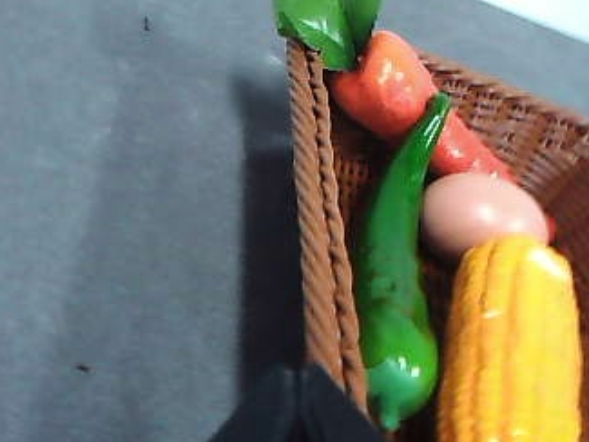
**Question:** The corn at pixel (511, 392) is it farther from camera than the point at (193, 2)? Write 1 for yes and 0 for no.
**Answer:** 0

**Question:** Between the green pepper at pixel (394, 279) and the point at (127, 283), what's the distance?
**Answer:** 0.098 m.

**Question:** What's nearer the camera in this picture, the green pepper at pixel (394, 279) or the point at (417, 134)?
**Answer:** The green pepper at pixel (394, 279).

